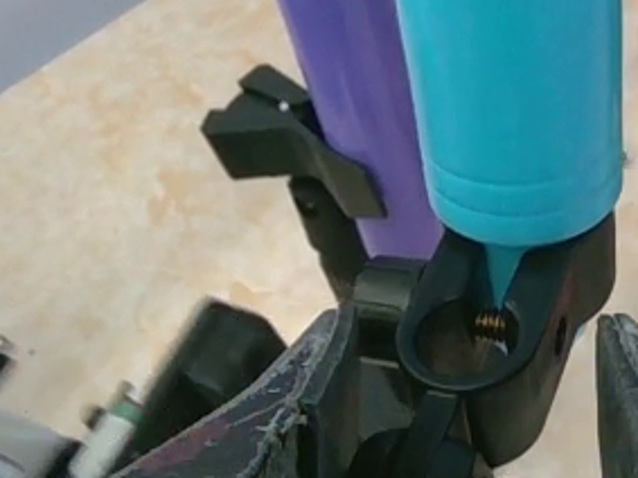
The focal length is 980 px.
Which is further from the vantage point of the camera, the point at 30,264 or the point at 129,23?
the point at 129,23

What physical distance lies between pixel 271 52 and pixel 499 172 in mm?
631

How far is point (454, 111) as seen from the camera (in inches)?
5.01

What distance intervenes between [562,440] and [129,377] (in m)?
0.255

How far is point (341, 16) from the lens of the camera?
27.5 cm

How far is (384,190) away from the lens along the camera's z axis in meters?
0.332

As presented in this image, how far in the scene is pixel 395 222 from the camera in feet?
1.129

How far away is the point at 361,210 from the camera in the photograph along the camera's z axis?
339 millimetres

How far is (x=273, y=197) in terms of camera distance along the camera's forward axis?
650 millimetres

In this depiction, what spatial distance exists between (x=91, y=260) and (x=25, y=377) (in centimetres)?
8.5

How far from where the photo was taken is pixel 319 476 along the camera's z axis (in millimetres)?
105

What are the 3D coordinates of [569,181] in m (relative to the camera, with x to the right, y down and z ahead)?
(0.035, -0.008, 0.132)

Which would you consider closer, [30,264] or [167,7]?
[30,264]

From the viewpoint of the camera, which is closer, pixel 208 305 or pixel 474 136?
pixel 474 136

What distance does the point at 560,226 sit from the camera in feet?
0.444

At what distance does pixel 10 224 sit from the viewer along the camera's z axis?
71.0 centimetres

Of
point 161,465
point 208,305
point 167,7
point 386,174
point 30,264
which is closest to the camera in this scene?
point 161,465

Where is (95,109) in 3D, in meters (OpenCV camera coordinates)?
(-0.160, -0.097, 0.762)

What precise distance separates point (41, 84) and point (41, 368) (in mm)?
270

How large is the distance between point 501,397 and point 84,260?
0.564 meters

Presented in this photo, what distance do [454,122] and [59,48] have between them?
0.802 metres

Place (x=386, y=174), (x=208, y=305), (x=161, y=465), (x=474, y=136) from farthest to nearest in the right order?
(x=386, y=174) > (x=208, y=305) > (x=474, y=136) > (x=161, y=465)

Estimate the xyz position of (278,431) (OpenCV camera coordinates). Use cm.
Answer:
(-0.4, 1.9, 9.9)
